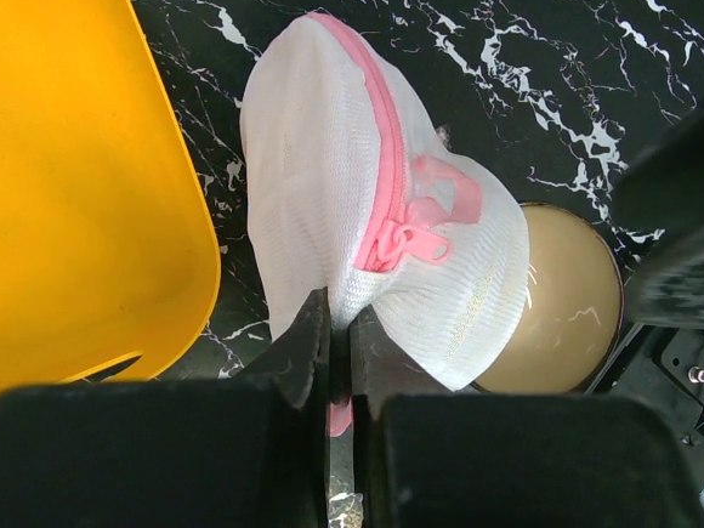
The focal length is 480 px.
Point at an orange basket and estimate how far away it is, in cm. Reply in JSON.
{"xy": [91, 260], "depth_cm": 31.1}
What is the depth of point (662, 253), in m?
0.080
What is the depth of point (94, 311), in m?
0.311
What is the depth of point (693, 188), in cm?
9.9
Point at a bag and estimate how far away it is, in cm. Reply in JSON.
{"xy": [367, 211], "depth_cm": 11.9}
